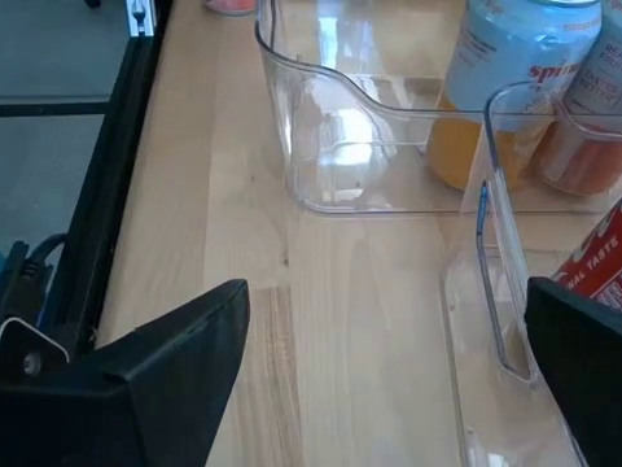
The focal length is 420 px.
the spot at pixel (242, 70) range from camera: 367 mm
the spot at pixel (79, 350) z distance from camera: 213 mm
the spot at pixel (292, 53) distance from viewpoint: 384 mm
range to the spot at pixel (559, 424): 191 mm
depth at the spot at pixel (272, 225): 266 mm
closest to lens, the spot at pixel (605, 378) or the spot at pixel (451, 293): The spot at pixel (605, 378)
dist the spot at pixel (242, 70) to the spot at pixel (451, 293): 257 mm
